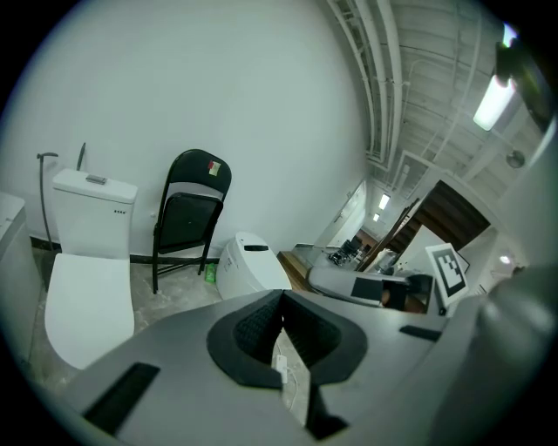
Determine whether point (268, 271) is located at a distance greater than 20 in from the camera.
Yes

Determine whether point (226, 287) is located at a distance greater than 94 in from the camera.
No

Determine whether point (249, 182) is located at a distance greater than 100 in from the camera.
No

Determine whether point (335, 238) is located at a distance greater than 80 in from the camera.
Yes

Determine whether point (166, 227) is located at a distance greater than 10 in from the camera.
Yes

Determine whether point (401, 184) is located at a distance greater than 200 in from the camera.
No

